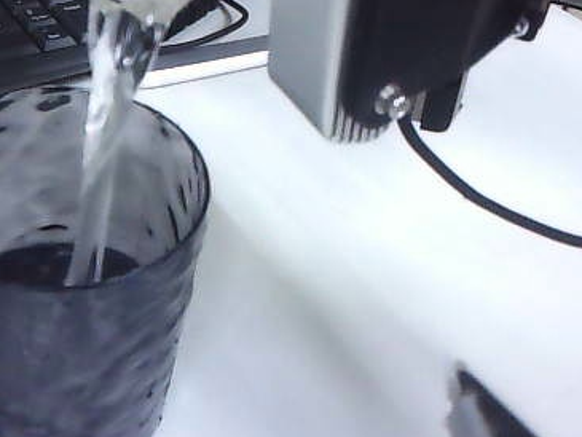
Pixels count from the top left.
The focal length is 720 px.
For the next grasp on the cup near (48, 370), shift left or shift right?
Left, as far as I can tell.
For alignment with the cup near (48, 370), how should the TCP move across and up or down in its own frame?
You'd move 3.7 cm left and 5.9 cm down.
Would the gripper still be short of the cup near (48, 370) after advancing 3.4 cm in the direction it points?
Yes.
